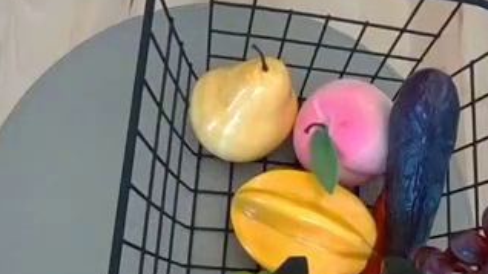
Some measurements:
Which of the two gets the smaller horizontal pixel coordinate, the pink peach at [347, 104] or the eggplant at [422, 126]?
the pink peach

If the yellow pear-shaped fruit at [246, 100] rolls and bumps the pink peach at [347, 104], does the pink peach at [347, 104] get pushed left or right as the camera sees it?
right

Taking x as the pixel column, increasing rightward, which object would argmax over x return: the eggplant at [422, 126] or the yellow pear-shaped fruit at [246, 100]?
the eggplant

